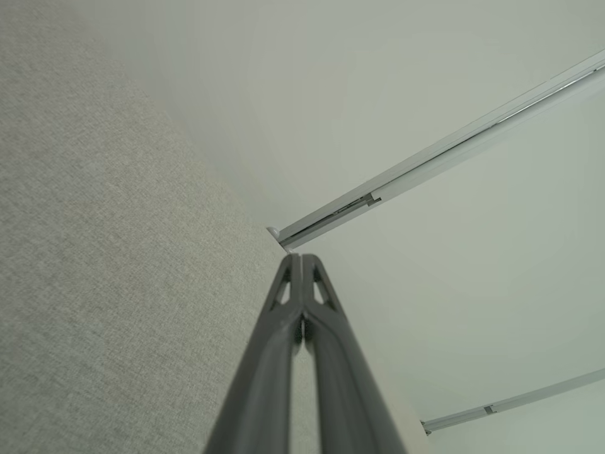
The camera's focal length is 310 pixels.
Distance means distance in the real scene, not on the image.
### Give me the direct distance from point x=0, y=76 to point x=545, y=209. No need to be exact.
~96cm

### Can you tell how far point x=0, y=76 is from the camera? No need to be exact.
~19cm

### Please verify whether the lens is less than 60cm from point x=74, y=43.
yes

